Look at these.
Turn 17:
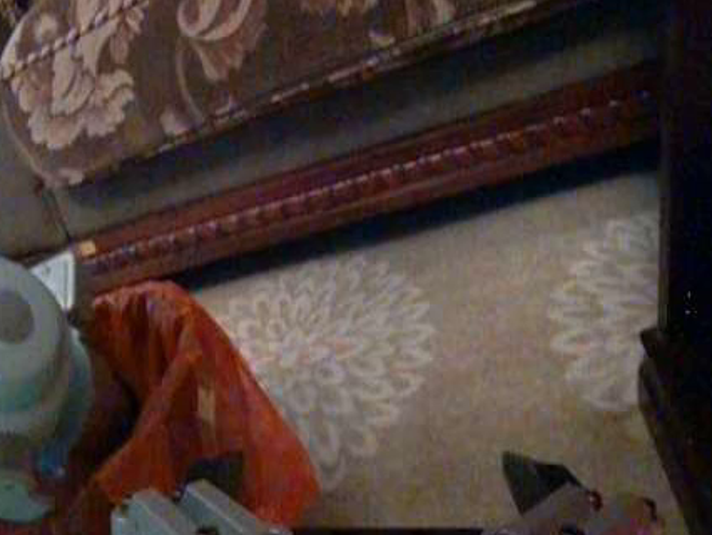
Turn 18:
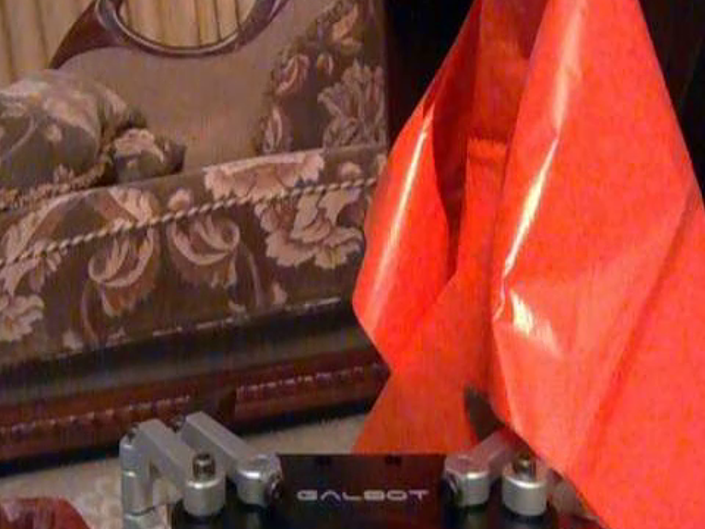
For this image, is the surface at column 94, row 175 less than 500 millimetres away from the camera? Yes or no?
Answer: No
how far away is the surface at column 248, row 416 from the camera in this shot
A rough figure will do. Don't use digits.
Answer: One thousand fifteen millimetres
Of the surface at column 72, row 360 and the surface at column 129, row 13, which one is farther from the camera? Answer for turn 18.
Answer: The surface at column 129, row 13
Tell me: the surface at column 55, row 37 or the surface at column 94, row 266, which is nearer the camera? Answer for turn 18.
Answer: The surface at column 94, row 266
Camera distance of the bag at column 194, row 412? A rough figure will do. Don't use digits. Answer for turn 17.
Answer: Three hundred ninety-nine millimetres
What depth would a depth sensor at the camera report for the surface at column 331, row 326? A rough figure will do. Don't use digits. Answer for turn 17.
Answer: Eight hundred sixty-five millimetres
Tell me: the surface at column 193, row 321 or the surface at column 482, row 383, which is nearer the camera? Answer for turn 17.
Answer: The surface at column 193, row 321
